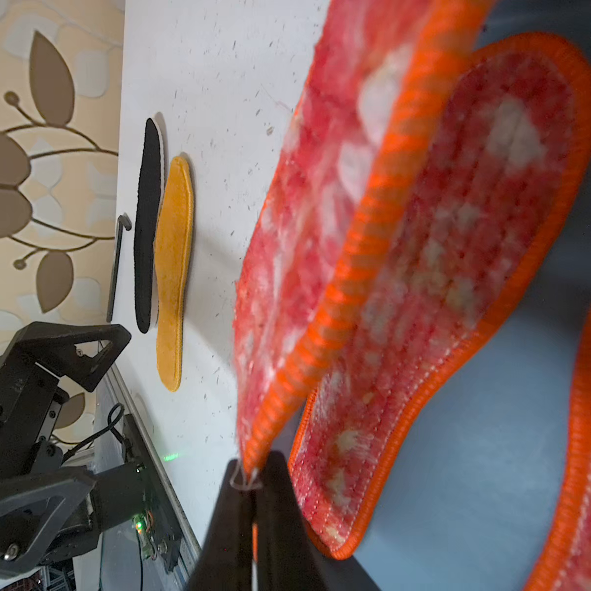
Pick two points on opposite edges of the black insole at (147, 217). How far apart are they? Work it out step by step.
True size ≈ 22.7 cm
Opposite edges: (137, 326), (156, 124)
Size in pixels = sqrt((156 - 137)^2 + (326 - 124)^2) = 203 px
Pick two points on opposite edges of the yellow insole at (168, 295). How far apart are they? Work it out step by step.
True size ≈ 22.2 cm
Opposite edges: (162, 381), (179, 156)
Size in pixels = sqrt((179 - 162)^2 + (381 - 156)^2) = 226 px
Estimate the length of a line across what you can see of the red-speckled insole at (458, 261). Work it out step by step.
True size ≈ 22.6 cm
Opposite edges: (324, 550), (562, 40)
Size in pixels = sqrt((562 - 324)^2 + (550 - 40)^2) = 563 px
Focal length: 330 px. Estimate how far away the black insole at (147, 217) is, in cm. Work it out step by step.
Distance from the camera = focal length * true size / size in pixels = 330 * 22.7 / 203 = 36.9 cm
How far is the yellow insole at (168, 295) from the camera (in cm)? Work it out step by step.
Distance from the camera = focal length * true size / size in pixels = 330 * 22.2 / 226 = 32.4 cm
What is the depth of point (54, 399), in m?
0.28
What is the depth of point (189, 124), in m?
0.29
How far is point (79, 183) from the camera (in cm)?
55.8
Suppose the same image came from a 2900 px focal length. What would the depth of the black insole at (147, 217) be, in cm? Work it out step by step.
Distance from the camera = focal length * true size / size in pixels = 2900 * 22.7 / 203 = 324.3 cm
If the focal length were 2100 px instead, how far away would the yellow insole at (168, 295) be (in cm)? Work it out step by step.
Distance from the camera = focal length * true size / size in pixels = 2100 * 22.2 / 226 = 206.3 cm
